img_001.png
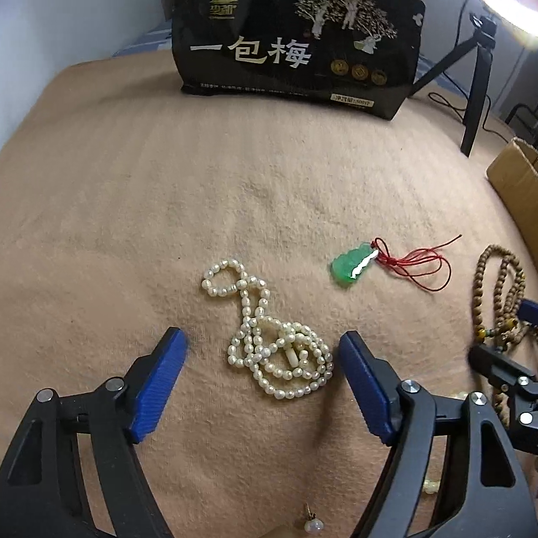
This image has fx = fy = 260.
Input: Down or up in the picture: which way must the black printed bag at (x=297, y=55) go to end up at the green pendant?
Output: Down.
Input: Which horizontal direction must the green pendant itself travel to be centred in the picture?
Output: Left.
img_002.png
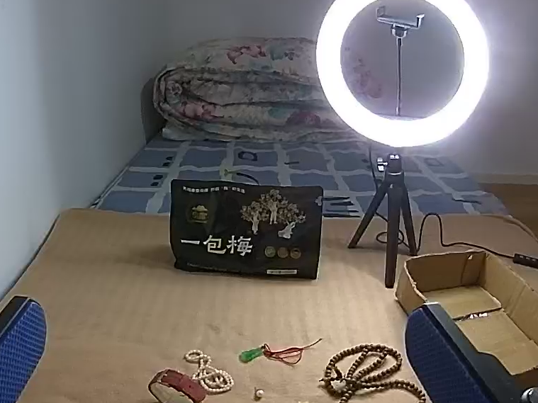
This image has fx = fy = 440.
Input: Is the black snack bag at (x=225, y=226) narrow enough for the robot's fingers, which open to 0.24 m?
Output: Yes.
